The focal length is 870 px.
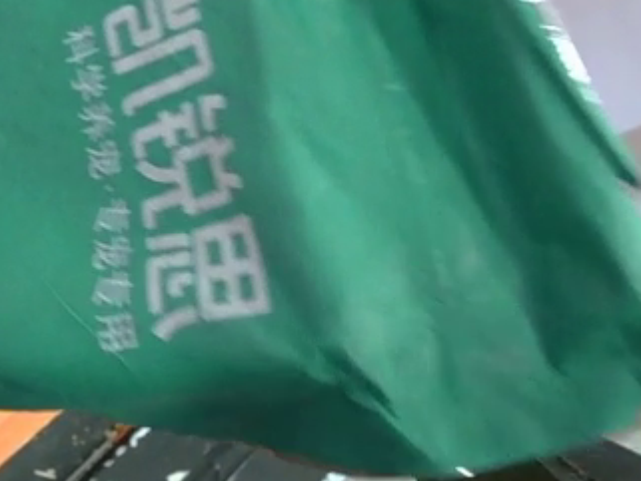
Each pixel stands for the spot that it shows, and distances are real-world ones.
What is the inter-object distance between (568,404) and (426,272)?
0.057ft

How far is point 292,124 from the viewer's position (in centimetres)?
8.2

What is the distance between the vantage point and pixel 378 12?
0.277ft

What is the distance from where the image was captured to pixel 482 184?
84mm

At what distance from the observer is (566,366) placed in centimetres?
8.1

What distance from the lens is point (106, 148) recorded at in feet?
0.30

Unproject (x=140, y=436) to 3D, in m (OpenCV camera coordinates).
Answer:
(-0.100, 0.108, 0.466)

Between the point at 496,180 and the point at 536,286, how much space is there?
1.0 centimetres

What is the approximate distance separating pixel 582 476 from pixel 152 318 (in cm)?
4.8

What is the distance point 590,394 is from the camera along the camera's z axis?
3.19 inches

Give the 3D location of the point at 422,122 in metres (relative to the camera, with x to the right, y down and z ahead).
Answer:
(0.009, -0.011, 0.084)

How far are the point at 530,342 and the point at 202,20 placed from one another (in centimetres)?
4.4

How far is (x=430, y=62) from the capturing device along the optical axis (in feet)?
0.28

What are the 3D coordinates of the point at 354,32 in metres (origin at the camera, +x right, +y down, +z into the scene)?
(0.003, -0.020, 0.084)

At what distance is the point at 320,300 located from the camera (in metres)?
0.08

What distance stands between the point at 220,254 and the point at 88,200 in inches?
0.69

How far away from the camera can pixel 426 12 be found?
84 mm
